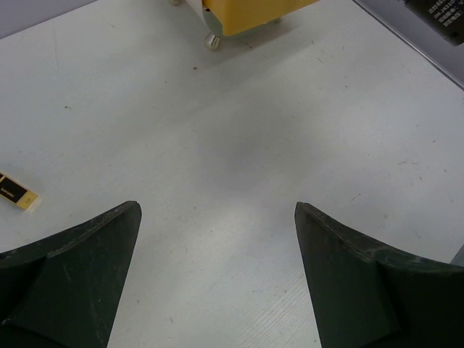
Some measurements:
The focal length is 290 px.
(1) am i left of the small caster at (212, 41)
1: No
2: Yes
Solution: 1
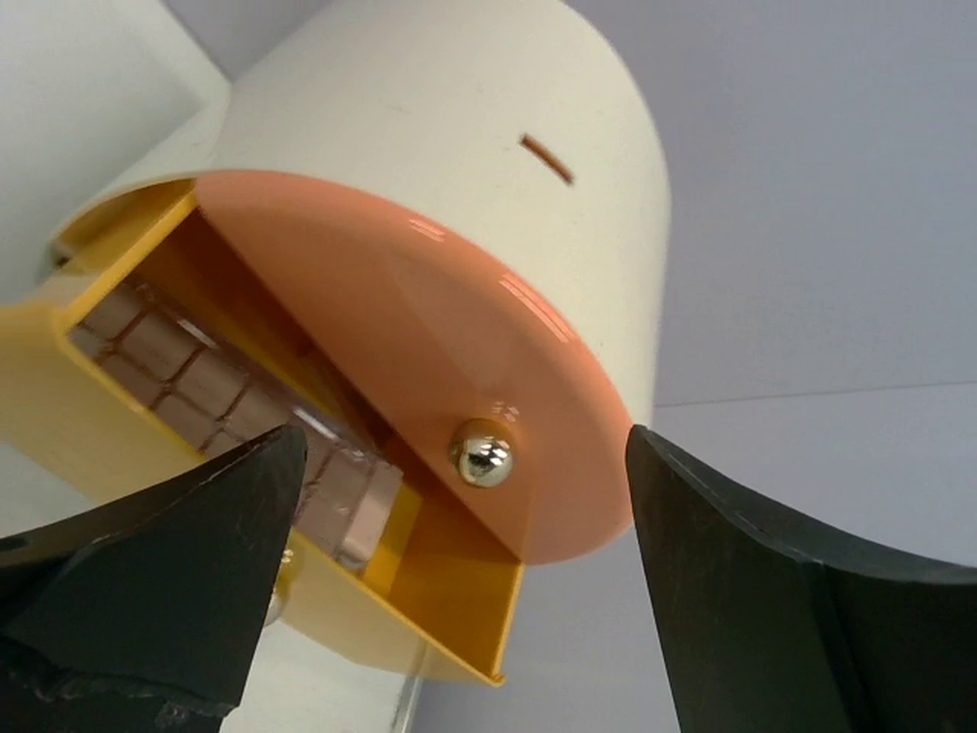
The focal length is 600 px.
(2) am i left of the yellow drawer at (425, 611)
1: Yes
2: No
Solution: 2
